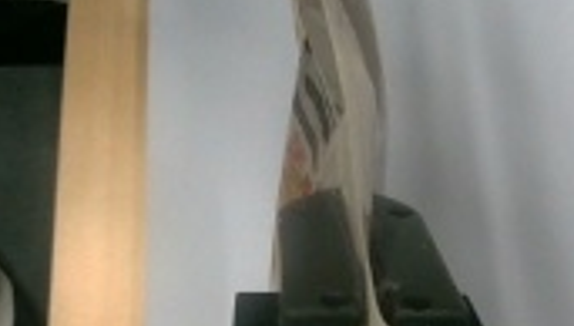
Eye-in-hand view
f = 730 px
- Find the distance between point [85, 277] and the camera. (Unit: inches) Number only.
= 13.2
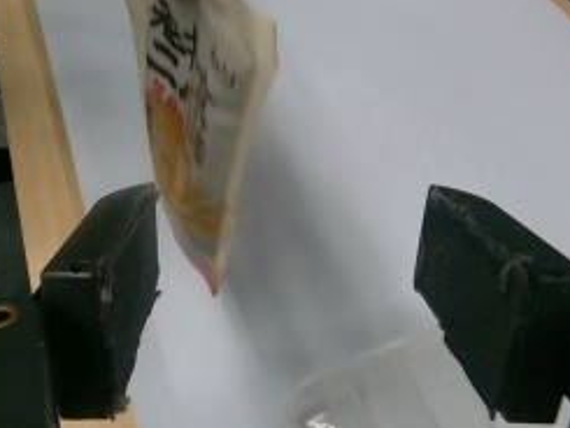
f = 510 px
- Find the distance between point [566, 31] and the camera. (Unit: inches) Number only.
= 20.3
